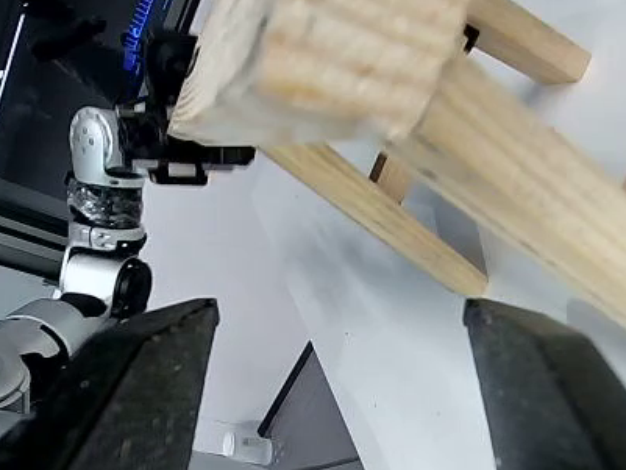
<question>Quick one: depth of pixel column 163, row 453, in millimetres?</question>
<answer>77mm</answer>
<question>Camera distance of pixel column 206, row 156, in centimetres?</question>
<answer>40.7cm</answer>
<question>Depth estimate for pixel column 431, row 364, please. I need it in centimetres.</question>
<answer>34.5cm</answer>
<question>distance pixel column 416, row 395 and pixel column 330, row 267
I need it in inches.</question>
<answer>9.0in</answer>
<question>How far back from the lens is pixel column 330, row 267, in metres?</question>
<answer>0.552m</answer>
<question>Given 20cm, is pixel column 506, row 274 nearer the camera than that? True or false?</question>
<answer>False</answer>
